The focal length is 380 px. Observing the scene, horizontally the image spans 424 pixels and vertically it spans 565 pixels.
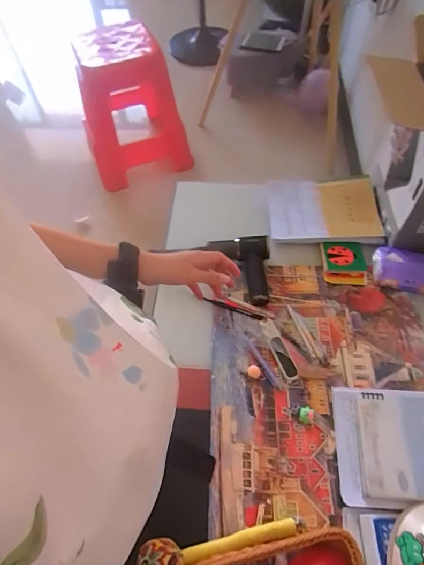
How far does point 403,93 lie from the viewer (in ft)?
3.18

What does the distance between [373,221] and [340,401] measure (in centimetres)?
48.8

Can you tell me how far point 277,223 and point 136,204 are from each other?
0.82m

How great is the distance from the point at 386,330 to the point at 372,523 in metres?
0.40

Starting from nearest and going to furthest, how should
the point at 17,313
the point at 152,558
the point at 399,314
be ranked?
1. the point at 17,313
2. the point at 152,558
3. the point at 399,314

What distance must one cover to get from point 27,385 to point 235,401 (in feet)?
2.17

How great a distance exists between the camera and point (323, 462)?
2.445ft

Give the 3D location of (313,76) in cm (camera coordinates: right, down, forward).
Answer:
(46.4, -94.4, 175.5)

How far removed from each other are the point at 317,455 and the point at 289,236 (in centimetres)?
55.6

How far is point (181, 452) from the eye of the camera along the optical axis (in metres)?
0.87

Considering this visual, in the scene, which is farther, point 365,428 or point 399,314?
point 399,314

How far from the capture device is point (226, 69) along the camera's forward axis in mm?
1769

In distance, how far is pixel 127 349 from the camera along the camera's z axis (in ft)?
0.86

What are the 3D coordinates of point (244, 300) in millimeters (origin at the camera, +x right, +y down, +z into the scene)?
(80, 45, 932)

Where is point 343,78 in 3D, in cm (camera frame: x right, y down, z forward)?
(57.7, -89.7, 168.4)

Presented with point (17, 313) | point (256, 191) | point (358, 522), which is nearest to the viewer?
point (17, 313)

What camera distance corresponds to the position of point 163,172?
1.59 meters

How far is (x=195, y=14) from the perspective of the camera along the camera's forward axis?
200.7 cm

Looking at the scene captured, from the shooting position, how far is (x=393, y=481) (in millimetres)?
689

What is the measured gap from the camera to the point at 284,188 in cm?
108.8

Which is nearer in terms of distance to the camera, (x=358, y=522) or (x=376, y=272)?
(x=358, y=522)

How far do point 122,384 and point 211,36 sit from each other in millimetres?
1959

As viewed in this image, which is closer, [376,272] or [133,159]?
[376,272]
